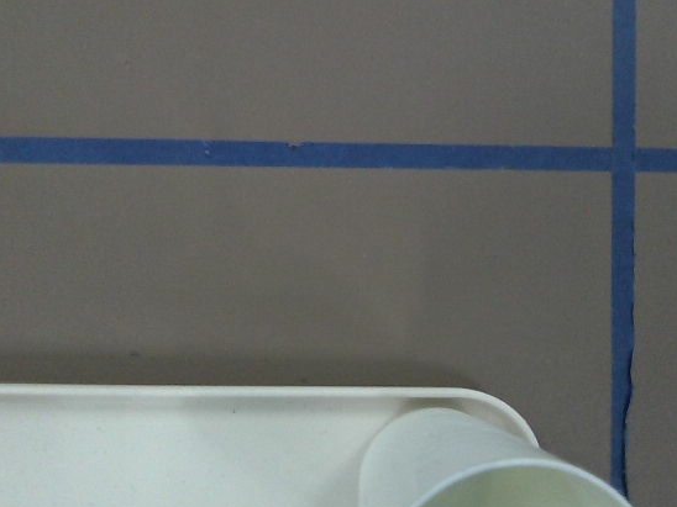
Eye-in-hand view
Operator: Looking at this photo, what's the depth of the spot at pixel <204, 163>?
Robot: approximately 21.9 cm
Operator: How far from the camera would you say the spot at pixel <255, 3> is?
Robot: approximately 22.0 cm
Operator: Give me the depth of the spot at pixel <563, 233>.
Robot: approximately 23.3 cm
